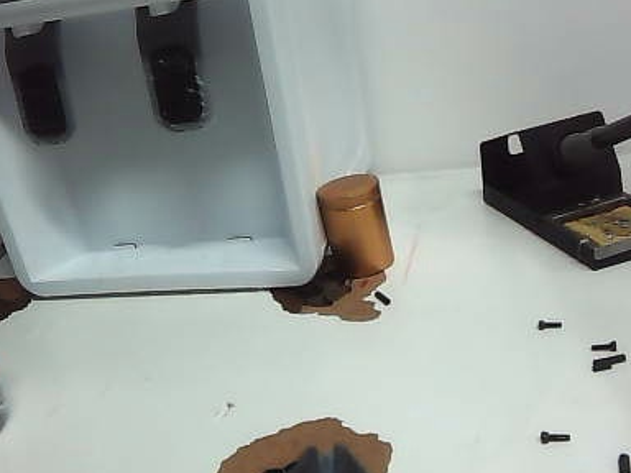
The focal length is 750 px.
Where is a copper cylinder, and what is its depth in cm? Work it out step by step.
Location: (347, 199)
Edges: (345, 176), (365, 276)
Size in pixels = √((365 − 345)² + (276 − 176)²) = 102 px
Actual size ≈ 7.7 cm
Depth = focal length × actual size / size in pixels = 750 × 7.7 / 102 = 56.6 cm
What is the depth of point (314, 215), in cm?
54.8
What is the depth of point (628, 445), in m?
0.355
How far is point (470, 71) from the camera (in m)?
0.708
